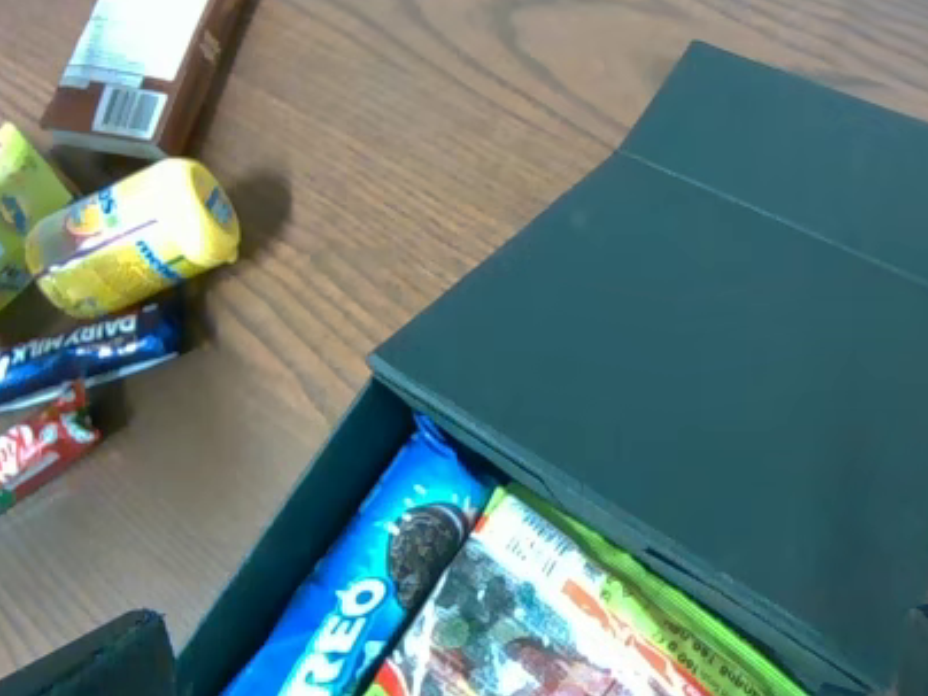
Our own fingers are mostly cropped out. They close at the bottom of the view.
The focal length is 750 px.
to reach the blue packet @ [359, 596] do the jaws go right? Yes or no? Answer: no
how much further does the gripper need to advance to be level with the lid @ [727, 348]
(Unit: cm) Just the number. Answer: 20.0
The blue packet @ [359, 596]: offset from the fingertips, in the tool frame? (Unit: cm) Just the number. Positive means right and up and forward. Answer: [-6.4, -11.9, 15.7]
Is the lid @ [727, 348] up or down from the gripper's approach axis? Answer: down
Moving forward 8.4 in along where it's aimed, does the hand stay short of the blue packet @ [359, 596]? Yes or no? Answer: no
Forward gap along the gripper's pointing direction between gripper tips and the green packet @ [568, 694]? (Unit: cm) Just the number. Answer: 13.5
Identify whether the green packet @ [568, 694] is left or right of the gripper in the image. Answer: right
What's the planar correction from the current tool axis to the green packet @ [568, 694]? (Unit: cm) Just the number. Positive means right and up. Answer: [1.6, -14.8]
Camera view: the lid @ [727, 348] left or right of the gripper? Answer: right
